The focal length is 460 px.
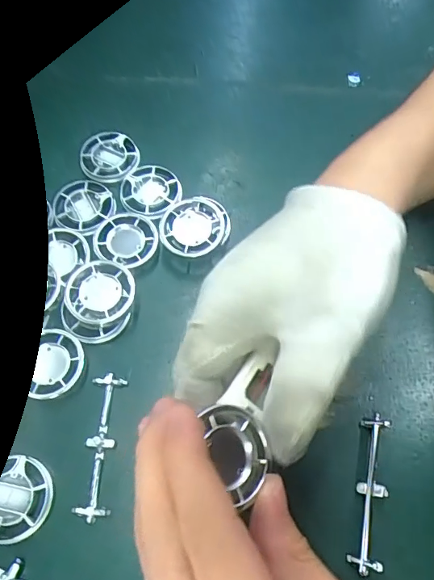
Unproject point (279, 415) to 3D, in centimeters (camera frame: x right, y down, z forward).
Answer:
(2.4, 4.8, 17.7)

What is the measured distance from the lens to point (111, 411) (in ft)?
0.81

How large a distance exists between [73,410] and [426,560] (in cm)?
18.9

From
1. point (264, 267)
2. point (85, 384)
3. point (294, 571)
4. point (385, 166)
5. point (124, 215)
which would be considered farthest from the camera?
point (124, 215)

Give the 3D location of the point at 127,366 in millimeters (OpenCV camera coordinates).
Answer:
(-50, 43, 259)

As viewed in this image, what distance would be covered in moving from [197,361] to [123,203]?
0.14 m

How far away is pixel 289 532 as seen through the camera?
0.17 m

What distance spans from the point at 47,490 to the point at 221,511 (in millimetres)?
123

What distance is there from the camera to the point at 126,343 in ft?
0.86

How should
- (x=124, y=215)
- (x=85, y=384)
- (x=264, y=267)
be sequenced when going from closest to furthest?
1. (x=264, y=267)
2. (x=85, y=384)
3. (x=124, y=215)

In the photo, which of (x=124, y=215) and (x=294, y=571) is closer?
(x=294, y=571)

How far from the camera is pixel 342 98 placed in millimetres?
344

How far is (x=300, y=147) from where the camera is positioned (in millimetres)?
390

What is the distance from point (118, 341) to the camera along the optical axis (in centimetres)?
26.3

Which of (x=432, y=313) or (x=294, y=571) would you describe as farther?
(x=432, y=313)

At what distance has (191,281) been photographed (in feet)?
0.94

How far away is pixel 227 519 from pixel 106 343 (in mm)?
141

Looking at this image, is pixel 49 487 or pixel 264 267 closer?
pixel 264 267

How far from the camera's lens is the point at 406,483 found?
0.24 m

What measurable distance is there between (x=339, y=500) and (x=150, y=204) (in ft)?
0.66

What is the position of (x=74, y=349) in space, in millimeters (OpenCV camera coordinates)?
(-78, 33, 255)

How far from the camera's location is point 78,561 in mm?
220

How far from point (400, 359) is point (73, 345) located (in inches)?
7.22
